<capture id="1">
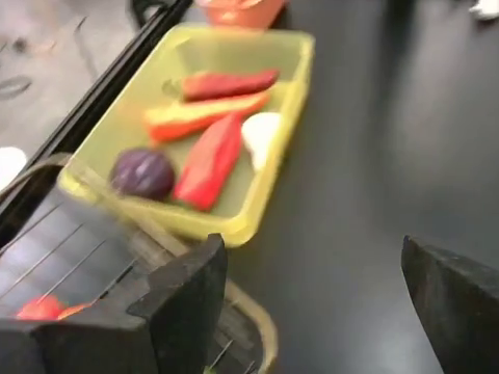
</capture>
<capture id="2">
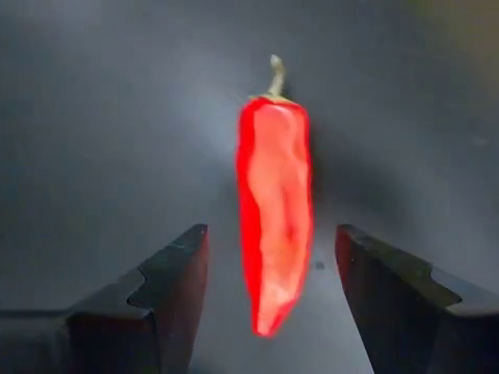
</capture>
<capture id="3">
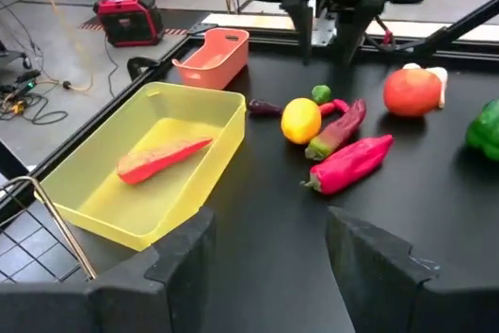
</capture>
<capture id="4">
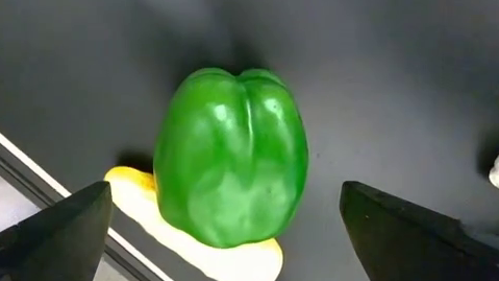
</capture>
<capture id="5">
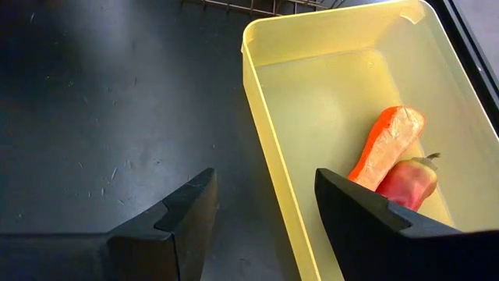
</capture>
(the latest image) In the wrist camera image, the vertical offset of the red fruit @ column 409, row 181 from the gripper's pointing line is 58 mm down.
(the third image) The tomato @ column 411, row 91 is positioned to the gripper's right.
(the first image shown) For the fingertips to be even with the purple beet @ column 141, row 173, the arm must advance 209 mm.
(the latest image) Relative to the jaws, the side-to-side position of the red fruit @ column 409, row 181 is 131 mm to the right.
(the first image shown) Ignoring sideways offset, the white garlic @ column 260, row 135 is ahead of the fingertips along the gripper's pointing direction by 260 mm.
